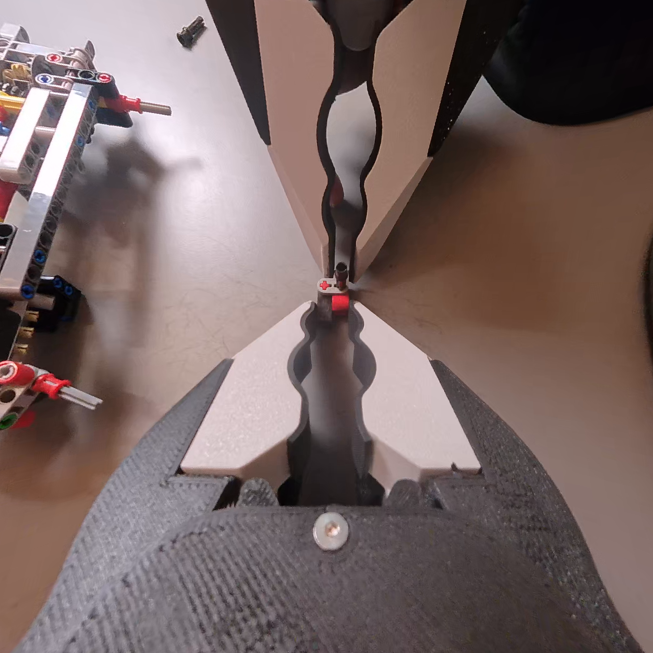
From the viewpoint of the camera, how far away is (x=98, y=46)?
21.3 cm

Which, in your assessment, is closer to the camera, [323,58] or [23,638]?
[323,58]

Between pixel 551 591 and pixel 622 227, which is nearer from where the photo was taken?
pixel 551 591

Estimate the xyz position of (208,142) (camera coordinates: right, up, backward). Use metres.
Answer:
(-0.075, 0.116, -0.189)

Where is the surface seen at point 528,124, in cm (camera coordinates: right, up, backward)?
(12.9, 12.9, -18.7)

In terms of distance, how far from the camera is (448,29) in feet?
0.297

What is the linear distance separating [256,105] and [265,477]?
12.2 centimetres

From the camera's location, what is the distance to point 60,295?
147 millimetres

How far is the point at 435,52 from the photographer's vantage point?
0.094 m

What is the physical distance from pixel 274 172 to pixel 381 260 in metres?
0.087

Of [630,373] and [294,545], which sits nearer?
[294,545]

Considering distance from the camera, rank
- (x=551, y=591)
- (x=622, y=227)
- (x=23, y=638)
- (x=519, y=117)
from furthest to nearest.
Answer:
1. (x=519, y=117)
2. (x=622, y=227)
3. (x=23, y=638)
4. (x=551, y=591)

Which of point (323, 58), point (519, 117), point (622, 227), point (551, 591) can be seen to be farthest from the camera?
point (519, 117)

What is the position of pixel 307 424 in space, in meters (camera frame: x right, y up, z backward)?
(-0.005, -0.026, -0.075)

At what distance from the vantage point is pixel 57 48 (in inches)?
8.39

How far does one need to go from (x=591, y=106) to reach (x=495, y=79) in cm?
6.0

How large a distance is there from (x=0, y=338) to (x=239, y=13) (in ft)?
0.470

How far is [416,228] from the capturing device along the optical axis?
16.9 cm

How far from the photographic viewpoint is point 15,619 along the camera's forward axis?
122mm

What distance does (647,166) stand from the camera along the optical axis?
6.93 inches

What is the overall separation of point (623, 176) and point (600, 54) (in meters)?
0.074

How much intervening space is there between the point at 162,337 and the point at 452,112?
0.530 feet

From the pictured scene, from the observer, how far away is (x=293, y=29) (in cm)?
9.5
